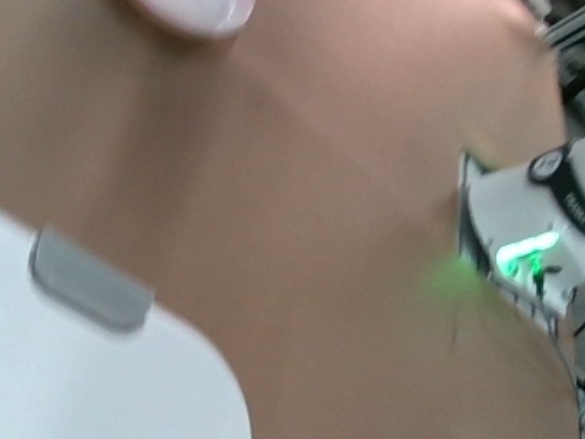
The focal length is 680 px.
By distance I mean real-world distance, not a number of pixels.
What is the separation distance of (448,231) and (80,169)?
505 mm

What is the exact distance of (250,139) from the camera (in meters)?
0.68

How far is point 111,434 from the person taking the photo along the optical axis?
28.1cm

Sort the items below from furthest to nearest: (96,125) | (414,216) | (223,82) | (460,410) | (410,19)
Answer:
1. (410,19)
2. (414,216)
3. (460,410)
4. (223,82)
5. (96,125)

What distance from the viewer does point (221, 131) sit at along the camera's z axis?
0.66 meters

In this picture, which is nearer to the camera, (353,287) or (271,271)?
(271,271)

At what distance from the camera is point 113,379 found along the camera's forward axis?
29.3 centimetres

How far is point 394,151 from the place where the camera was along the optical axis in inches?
34.05

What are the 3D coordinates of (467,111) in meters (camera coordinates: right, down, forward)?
(0.268, -0.166, 1.058)

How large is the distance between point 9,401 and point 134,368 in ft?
0.19

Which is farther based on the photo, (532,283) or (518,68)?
(518,68)

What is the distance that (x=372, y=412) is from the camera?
64.4 cm

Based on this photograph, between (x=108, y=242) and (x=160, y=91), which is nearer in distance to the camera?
(x=108, y=242)

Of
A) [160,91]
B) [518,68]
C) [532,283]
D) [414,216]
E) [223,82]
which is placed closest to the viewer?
[160,91]

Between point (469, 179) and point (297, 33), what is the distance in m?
0.33

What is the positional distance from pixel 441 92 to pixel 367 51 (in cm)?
16.2

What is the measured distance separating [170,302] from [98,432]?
0.852ft

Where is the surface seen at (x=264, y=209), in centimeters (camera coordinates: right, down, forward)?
(-2.8, -1.0, 65.5)

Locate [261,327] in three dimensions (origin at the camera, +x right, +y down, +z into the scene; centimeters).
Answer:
(-2.8, 9.4, 59.0)

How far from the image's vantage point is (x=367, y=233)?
753 millimetres

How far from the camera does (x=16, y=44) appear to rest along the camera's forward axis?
1.753ft

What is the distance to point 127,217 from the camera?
53.9 cm

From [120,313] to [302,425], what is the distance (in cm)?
31.5
